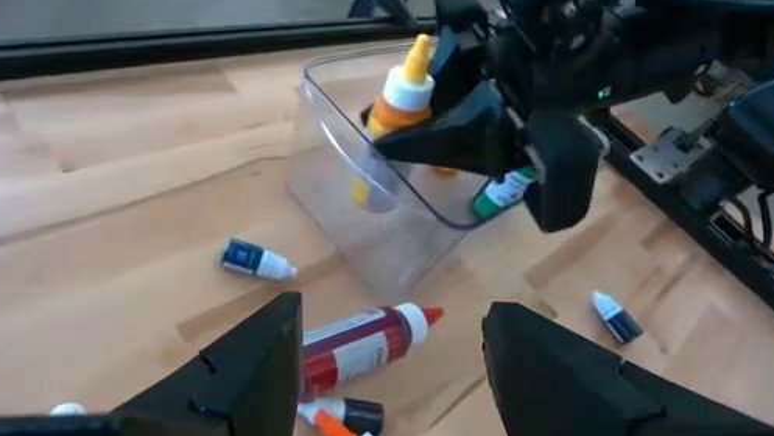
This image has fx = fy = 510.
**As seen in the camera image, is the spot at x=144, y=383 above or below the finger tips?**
below

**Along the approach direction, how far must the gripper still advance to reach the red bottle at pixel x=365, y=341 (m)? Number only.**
0.172

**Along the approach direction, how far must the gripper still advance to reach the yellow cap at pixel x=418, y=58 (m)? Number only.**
0.231

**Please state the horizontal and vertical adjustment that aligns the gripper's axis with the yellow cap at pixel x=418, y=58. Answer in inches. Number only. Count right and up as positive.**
(1.1, 1.9)

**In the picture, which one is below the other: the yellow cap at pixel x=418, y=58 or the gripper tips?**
the gripper tips

